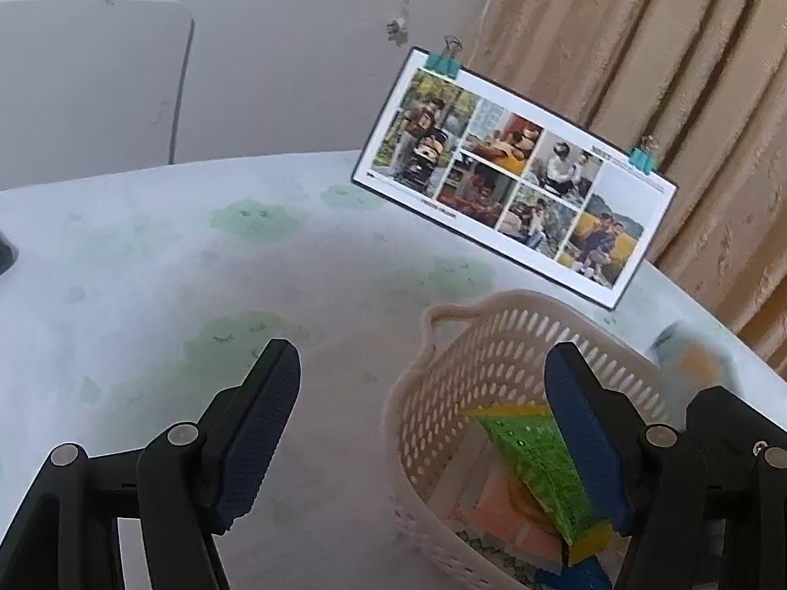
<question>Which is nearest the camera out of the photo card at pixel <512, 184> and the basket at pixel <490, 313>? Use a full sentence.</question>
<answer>Checking the photo card at pixel <512, 184> against the basket at pixel <490, 313>, the one with less depth is the basket.</answer>
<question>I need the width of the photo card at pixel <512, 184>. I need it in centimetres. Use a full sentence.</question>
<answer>The width across the photo card at pixel <512, 184> works out to 14.2 centimetres.</answer>
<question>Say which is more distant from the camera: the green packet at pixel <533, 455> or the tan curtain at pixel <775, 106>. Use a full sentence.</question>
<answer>Comparing the tan curtain at pixel <775, 106> and the green packet at pixel <533, 455>, the more distant object is the tan curtain.</answer>
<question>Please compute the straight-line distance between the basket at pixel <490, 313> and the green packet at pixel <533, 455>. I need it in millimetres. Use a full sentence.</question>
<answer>As the crow flies, the basket at pixel <490, 313> to the green packet at pixel <533, 455> is 77 millimetres.</answer>
